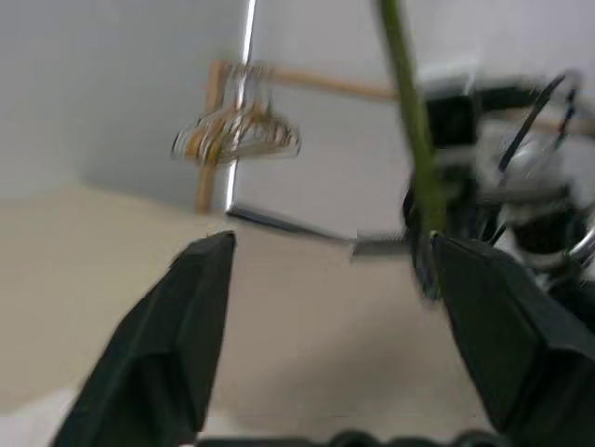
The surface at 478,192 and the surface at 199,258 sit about 0.203m from each other.
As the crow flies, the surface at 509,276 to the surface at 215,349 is 0.064m.
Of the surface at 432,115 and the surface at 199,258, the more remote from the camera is the surface at 432,115.
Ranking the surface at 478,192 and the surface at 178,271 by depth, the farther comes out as the surface at 478,192.
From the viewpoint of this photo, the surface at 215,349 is 0.081m away.
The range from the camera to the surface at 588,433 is 0.062m.
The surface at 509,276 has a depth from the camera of 0.074m.
